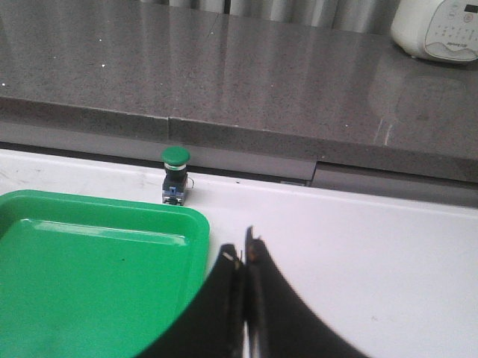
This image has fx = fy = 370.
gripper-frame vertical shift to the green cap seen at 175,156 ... down by 81 millimeters
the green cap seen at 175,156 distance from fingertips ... 379 millimeters
